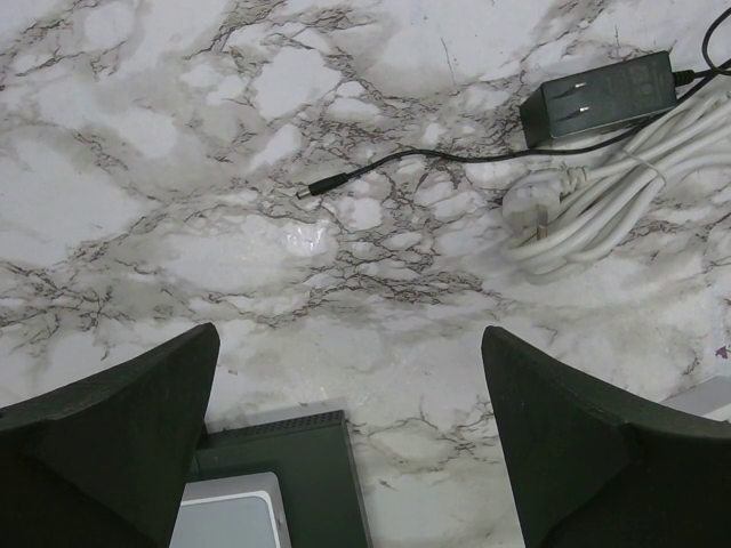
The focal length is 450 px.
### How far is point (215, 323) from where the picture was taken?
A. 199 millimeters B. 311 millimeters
B.

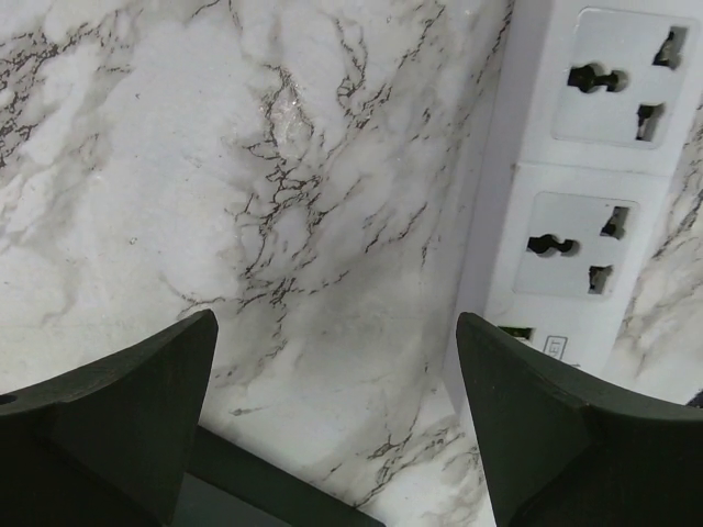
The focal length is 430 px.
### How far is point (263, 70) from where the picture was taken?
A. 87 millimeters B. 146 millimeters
B.

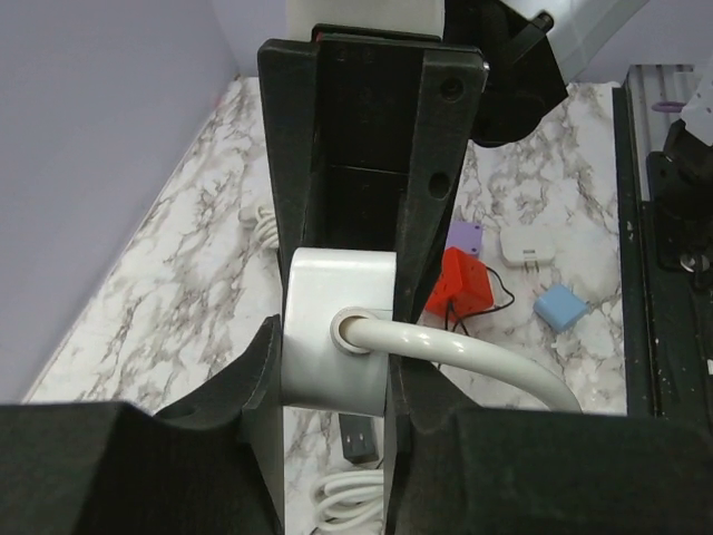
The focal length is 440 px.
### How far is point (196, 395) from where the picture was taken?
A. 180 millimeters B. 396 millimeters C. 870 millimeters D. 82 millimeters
D.

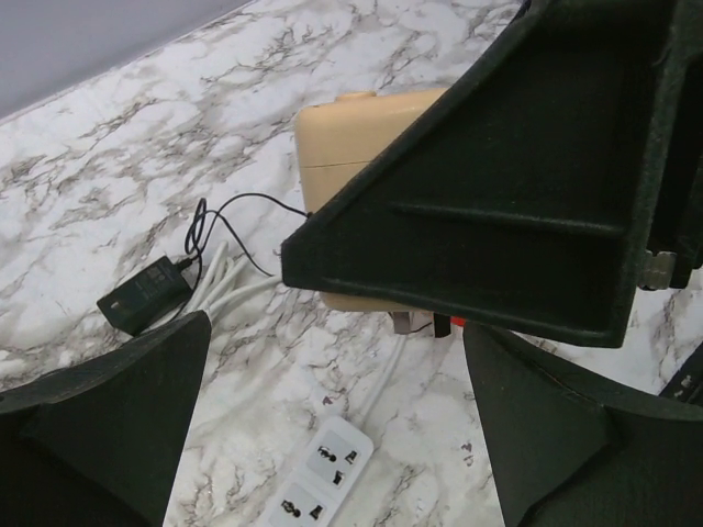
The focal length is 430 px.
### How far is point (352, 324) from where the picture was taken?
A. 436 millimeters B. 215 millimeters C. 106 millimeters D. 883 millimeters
A.

